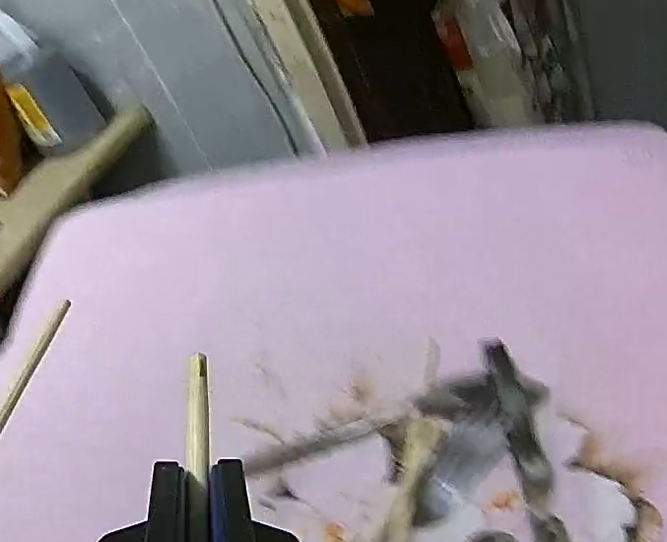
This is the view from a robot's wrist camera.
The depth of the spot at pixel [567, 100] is 59.6 in.
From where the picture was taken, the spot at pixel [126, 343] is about 14.7 in away.
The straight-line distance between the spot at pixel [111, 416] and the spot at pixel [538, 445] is 9.4 in.
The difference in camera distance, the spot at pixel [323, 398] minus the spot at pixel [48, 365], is -3.2 in.
